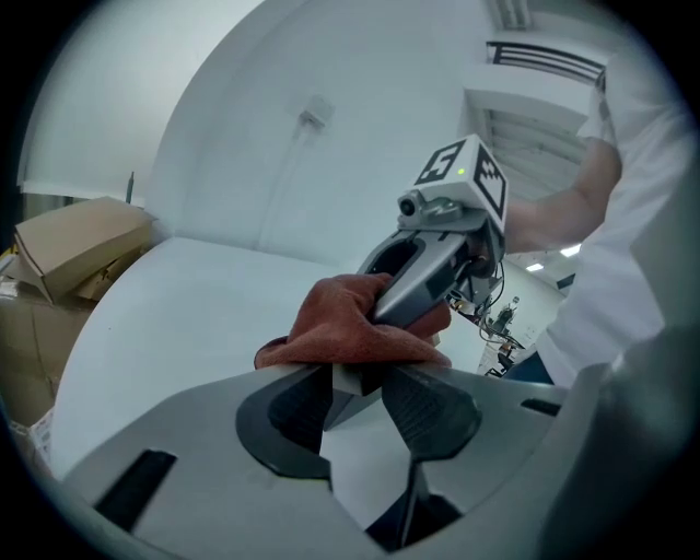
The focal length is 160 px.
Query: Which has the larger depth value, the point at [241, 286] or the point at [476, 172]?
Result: The point at [241, 286].
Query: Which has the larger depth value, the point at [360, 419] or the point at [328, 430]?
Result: The point at [360, 419].
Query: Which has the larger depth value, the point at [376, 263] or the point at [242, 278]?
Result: The point at [242, 278].
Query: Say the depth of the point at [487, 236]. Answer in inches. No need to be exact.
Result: 4 inches.
